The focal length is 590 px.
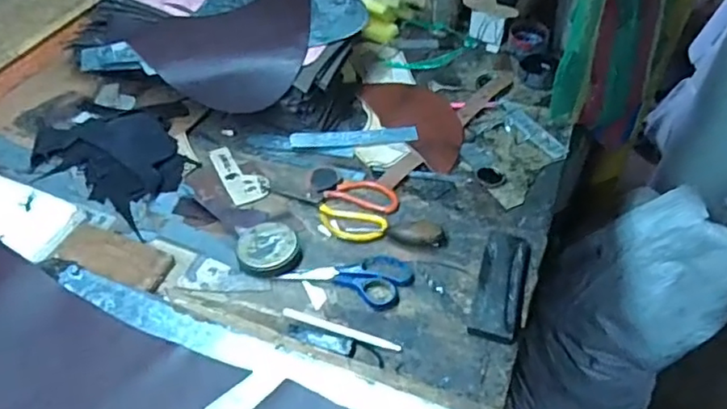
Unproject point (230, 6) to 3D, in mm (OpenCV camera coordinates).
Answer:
(-213, -319, 960)

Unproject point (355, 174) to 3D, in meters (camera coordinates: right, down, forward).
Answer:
(-0.011, -0.045, 0.872)

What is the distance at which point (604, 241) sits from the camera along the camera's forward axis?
115.9 cm

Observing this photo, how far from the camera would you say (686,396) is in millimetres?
1459

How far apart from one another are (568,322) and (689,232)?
34.4 cm

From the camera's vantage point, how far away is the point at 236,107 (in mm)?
870

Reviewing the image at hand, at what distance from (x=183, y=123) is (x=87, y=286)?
306 mm

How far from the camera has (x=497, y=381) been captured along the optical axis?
0.63 meters

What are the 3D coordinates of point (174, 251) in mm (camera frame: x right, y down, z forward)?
(-240, 60, 773)

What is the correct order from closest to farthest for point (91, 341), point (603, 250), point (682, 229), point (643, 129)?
point (91, 341) < point (682, 229) < point (603, 250) < point (643, 129)

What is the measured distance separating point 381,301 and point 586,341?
72.4 cm

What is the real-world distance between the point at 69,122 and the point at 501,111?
68.3cm

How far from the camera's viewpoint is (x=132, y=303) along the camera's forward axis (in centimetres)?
69.8

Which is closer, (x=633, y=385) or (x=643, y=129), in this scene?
(x=633, y=385)

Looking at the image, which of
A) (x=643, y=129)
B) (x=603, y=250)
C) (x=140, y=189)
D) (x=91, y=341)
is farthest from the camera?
(x=643, y=129)

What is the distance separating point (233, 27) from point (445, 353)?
591 mm

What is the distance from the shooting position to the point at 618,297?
1.17m

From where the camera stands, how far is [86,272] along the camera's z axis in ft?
2.39

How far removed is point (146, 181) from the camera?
2.751ft

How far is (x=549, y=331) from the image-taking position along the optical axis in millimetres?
1314

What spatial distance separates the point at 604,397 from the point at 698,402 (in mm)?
371

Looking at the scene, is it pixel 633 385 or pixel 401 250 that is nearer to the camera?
pixel 401 250

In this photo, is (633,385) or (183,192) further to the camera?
(633,385)
